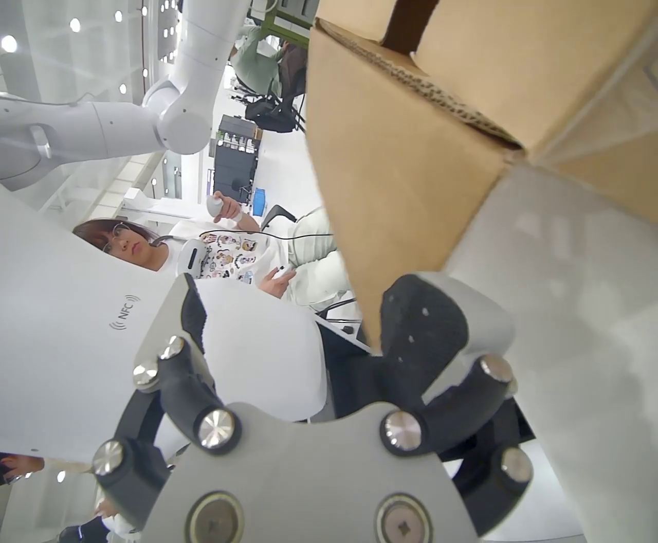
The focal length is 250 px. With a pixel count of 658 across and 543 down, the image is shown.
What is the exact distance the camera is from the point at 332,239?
83.1cm

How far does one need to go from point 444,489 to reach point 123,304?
290 mm

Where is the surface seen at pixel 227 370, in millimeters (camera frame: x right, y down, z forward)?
(-95, 114, 246)

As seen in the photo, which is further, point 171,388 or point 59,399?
point 59,399

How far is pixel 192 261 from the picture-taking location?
84.0cm

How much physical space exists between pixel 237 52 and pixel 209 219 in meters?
2.079

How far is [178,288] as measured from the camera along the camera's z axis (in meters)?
0.103

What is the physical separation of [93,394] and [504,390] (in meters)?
0.284

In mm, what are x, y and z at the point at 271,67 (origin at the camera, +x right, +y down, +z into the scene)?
(-465, -1817, 2249)

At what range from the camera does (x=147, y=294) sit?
25.6 cm

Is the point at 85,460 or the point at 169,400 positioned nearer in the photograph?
the point at 169,400

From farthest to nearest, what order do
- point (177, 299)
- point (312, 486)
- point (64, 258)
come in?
point (64, 258)
point (177, 299)
point (312, 486)

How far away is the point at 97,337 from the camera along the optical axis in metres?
0.206

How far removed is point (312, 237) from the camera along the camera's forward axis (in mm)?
862

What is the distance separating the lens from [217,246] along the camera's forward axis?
0.905 m

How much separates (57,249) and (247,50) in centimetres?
260.9

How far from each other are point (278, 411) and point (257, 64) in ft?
9.288

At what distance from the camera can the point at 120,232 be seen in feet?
2.443

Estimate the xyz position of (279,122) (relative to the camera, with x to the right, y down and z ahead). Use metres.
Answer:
(-0.426, -1.401, 2.473)

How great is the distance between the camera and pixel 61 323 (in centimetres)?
19.7

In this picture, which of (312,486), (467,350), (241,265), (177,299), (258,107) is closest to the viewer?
(312,486)

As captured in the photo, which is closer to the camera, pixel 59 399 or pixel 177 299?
pixel 177 299

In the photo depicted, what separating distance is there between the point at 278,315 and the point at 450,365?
0.920ft
